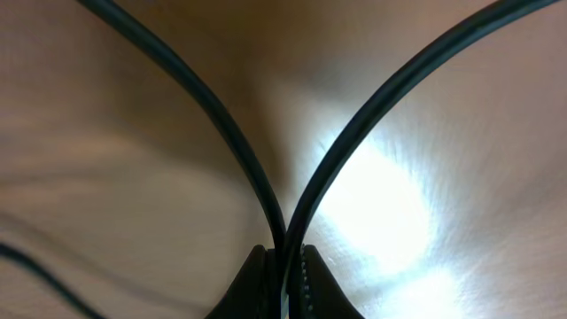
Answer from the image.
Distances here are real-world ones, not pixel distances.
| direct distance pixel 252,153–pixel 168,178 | 3 cm |
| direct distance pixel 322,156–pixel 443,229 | 6 cm |
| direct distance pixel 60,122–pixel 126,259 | 6 cm |
